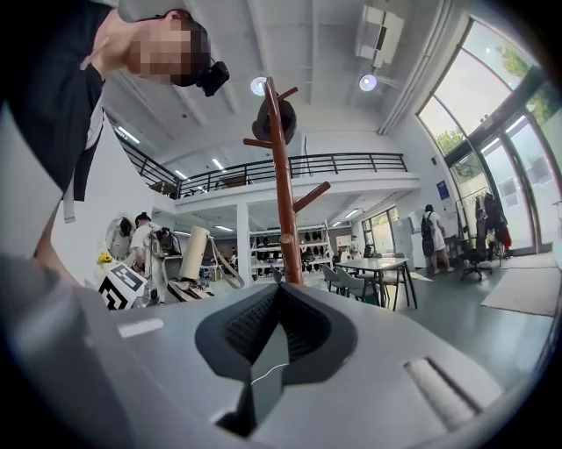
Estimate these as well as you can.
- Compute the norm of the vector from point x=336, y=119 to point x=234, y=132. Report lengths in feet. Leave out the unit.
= 11.7
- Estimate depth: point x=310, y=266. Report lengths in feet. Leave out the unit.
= 10.9
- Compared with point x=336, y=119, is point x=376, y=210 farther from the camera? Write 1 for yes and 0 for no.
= 1
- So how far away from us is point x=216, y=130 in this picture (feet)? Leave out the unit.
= 13.5
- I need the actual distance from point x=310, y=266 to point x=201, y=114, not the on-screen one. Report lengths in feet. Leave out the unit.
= 21.0
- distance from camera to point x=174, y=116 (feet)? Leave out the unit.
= 10.8
